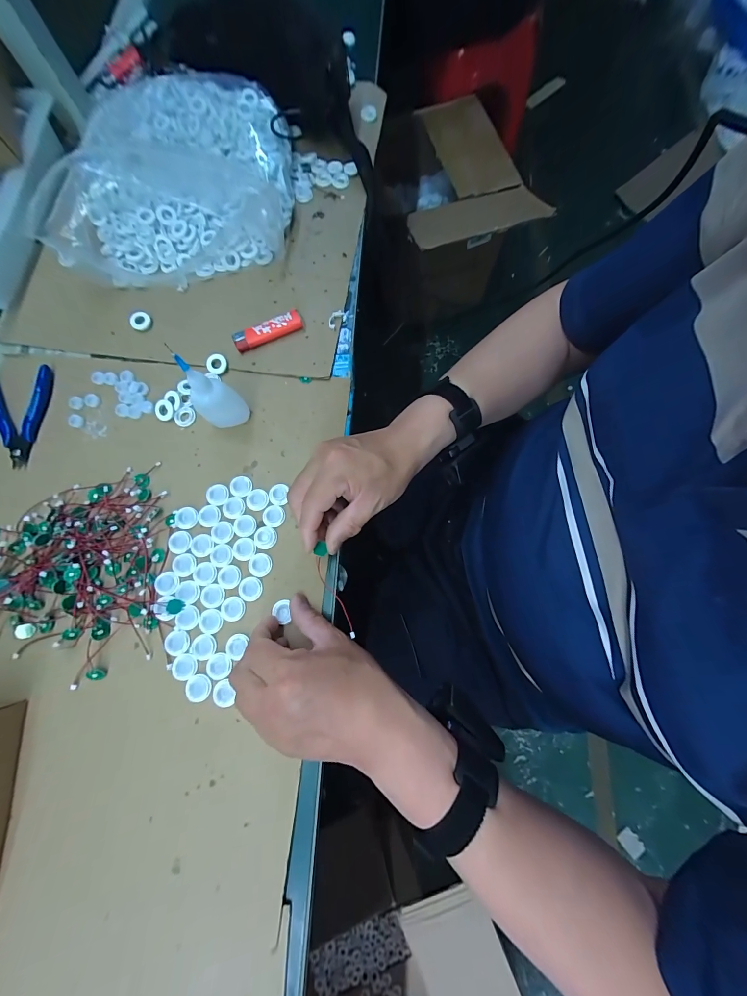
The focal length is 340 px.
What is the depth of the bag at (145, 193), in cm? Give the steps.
Edges: (30, 203), (295, 201)
Real size: about 32.5 cm
Size in pixels = sqrt((295 - 30)^2 + (203 - 201)^2) = 265 px
Depth = focal length * real size / size in pixels = 340 * 32.5 / 265 = 41.7 cm
